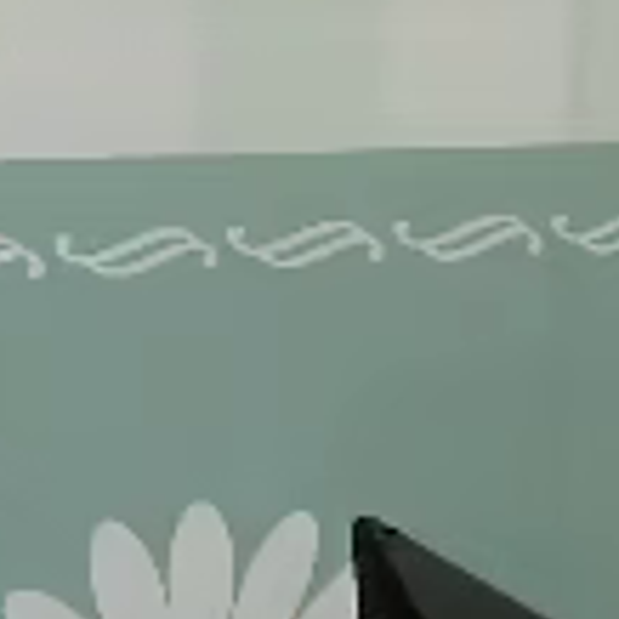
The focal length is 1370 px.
**Guess how far the surface at (122,593) is from the lens. Use cm. Format: JSON**
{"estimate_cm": 27.8}

**Based on this photo, what's the distance between the surface at (122,593) and the surface at (474,99)? Use cm. Format: JSON**
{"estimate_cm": 12.5}

**the depth at the surface at (36,184)? Use cm. Format: JSON**
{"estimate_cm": 26.2}

**distance the surface at (218,25) and the surface at (389,8)
Use cm. Format: JSON**
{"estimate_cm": 3.5}

**Report the depth value at the surface at (389,8). Use cm. Format: JSON**
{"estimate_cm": 27.7}

**How far off is the surface at (156,65) from whoever took this picture? Use cm. Format: JSON**
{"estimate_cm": 26.5}

**how far away is the surface at (156,65) from the surface at (36,184)
Use cm. Format: JSON**
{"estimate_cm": 3.3}

**Tell me how far into the scene the surface at (513,445) sits, measured from the camera. Use cm. Format: JSON**
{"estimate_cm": 30.0}

